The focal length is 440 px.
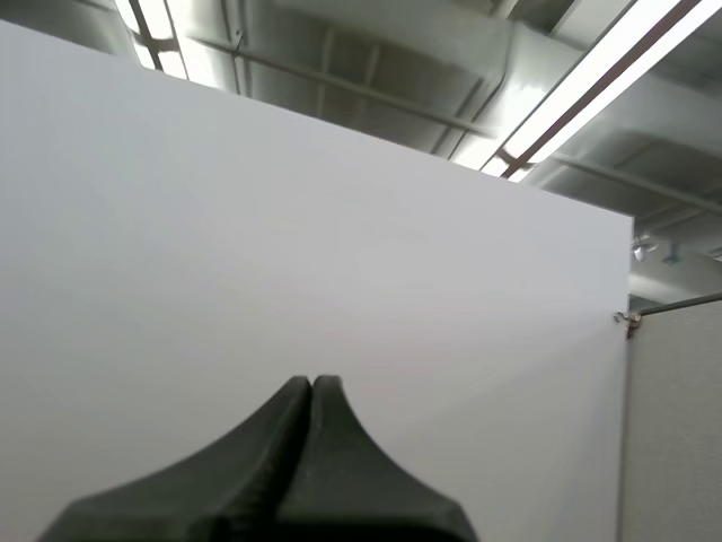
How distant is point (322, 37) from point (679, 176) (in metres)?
2.043

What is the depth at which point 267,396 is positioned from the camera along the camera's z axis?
1.605 feet

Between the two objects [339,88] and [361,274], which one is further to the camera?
[339,88]

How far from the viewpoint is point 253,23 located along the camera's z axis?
2.096m

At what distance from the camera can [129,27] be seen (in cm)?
208.1

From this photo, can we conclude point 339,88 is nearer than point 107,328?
No

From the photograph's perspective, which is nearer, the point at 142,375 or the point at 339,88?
the point at 142,375

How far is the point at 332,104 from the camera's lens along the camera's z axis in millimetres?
2535

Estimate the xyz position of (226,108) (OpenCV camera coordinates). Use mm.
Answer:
(-180, -218, 569)

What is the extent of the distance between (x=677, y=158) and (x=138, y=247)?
2634 mm

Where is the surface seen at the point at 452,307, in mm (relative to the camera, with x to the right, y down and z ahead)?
(112, 41, 552)

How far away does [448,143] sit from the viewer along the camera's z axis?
259.5cm

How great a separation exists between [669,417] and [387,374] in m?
0.327

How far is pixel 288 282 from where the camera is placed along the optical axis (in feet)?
1.719

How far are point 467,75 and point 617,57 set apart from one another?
0.691 meters

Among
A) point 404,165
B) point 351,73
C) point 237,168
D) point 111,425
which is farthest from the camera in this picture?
point 351,73

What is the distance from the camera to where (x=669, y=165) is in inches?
91.10

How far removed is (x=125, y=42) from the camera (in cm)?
243.4

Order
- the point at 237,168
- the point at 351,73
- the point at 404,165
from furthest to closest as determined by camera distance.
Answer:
the point at 351,73, the point at 404,165, the point at 237,168

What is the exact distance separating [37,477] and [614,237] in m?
0.759

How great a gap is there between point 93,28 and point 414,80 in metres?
1.796

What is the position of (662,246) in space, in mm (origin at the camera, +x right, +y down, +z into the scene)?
(2181, -210, 3160)

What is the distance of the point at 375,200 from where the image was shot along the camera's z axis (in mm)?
571
